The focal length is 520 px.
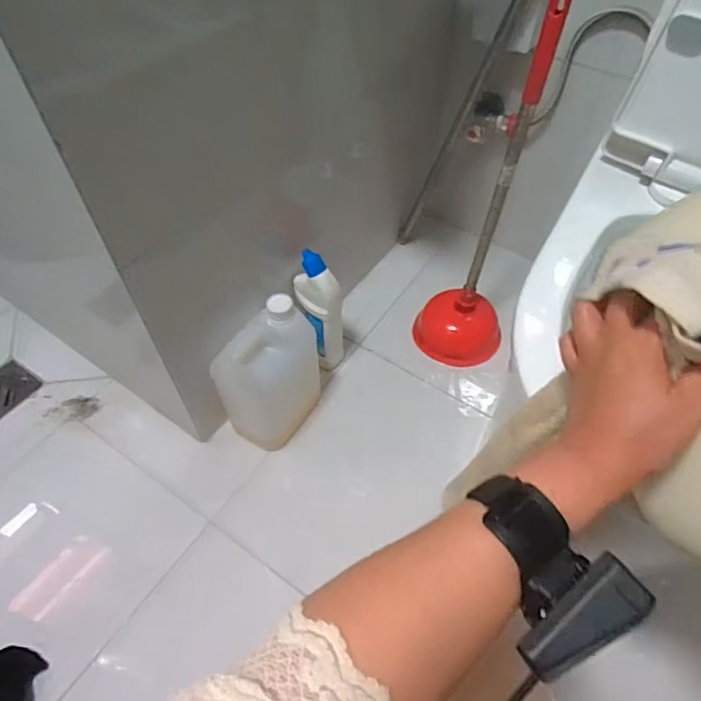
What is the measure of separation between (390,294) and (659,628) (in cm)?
68.0

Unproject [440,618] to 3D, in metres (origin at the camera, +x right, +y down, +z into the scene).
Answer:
(0.042, 0.125, 0.245)

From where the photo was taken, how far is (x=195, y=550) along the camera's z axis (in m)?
0.770

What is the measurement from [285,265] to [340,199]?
17.6 cm

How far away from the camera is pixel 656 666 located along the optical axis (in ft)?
2.265

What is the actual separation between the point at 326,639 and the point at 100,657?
60.8 cm

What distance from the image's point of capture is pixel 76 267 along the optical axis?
2.929ft

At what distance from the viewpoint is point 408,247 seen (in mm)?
1126

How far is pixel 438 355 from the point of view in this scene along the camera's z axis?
0.978 meters

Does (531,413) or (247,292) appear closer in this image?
(531,413)

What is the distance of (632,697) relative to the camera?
2.242 ft

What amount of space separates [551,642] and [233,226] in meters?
0.690

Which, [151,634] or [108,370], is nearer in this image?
[151,634]

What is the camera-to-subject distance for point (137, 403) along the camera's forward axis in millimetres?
897

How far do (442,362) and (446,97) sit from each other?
0.503 metres

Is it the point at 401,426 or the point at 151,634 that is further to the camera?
the point at 401,426

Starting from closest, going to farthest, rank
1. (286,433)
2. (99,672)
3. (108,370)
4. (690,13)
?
(690,13)
(99,672)
(286,433)
(108,370)

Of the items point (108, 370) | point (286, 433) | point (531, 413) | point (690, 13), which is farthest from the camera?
point (108, 370)

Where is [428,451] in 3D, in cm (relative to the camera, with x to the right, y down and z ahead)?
(12.9, 16.7, 86.5)

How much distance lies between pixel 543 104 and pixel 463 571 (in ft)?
2.698

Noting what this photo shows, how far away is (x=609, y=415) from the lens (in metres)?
0.296

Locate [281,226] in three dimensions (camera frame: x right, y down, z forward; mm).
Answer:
(-115, -207, 876)

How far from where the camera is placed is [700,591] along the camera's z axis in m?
0.703
